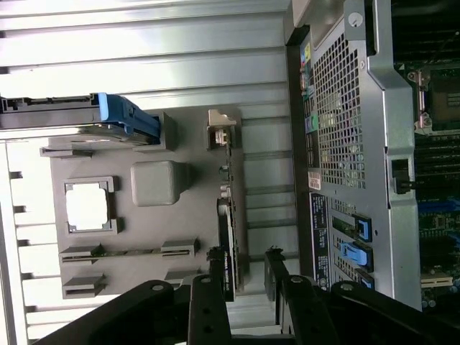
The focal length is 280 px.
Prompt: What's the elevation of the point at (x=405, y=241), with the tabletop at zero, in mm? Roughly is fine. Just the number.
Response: 154

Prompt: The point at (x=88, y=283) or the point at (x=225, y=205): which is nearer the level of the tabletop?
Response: point at (x=88, y=283)

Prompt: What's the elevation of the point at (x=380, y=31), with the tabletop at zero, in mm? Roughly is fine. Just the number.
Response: 140

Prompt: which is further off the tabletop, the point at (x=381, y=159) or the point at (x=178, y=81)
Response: point at (x=381, y=159)

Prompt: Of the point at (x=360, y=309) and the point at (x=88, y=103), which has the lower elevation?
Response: point at (x=88, y=103)

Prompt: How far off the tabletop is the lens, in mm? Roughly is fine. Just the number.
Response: 316

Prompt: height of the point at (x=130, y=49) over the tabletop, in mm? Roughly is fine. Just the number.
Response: 0

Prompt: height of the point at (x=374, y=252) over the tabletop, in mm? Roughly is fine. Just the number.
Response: 136

